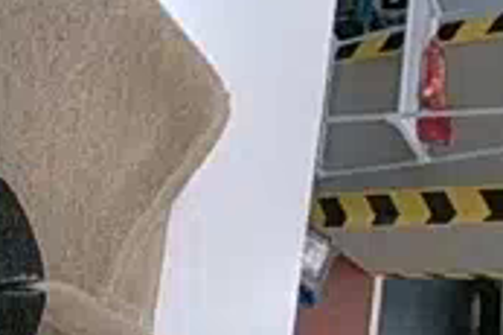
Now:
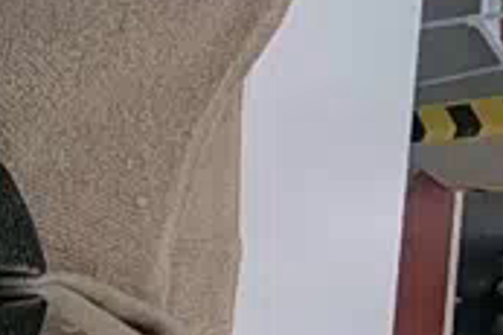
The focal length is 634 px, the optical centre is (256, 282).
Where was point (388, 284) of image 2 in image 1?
out of view
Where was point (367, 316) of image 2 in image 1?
out of view
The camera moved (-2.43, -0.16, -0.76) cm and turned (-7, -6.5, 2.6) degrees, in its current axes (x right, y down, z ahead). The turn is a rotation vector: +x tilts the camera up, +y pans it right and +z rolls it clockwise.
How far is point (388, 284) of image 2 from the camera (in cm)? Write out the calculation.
Match in image 1: out of view, so can't triangulate
Estimated depth ≈ 47.2 cm
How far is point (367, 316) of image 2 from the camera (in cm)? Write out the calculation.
Match in image 1: out of view, so can't triangulate
Estimated depth ≈ 44.9 cm
